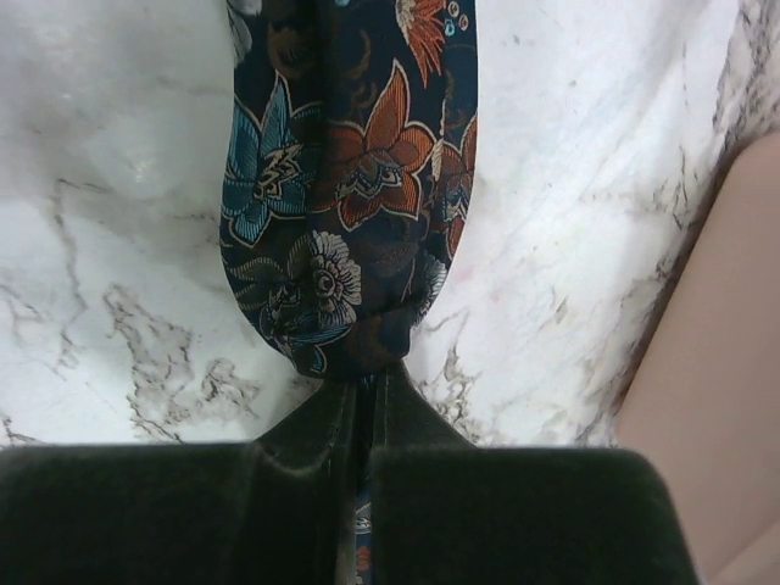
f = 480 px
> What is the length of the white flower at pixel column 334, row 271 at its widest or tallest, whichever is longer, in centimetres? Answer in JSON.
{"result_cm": 2.1}
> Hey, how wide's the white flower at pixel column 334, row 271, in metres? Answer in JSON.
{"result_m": 0.010}
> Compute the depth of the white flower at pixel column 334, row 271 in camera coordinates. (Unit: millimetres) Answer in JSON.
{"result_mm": 107}
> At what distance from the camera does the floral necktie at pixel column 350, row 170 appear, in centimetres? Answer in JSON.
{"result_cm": 10.2}
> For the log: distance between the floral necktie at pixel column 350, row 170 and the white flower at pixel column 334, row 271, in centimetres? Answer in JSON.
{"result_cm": 2.2}
